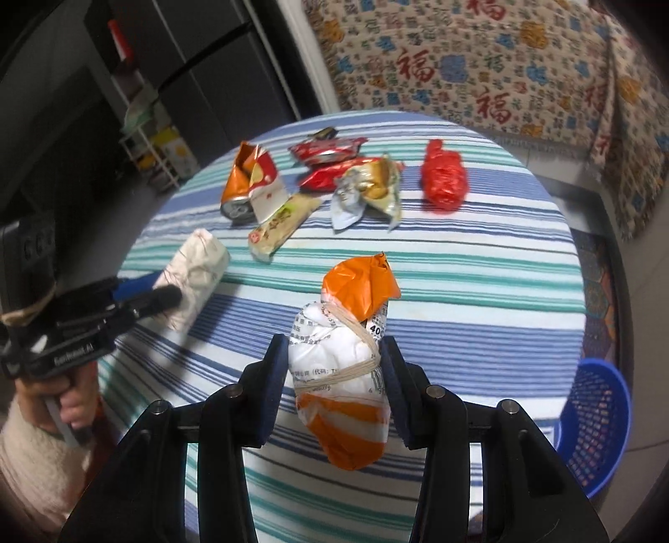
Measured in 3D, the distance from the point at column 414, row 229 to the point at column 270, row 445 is 21.5 cm.
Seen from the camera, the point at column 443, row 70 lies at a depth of 54.2 cm.
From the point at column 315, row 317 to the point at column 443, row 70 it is 84.8 cm.
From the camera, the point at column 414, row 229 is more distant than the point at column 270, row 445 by 7.8 cm.
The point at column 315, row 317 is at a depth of 11.1 cm.
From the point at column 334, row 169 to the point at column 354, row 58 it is 69.5 cm.
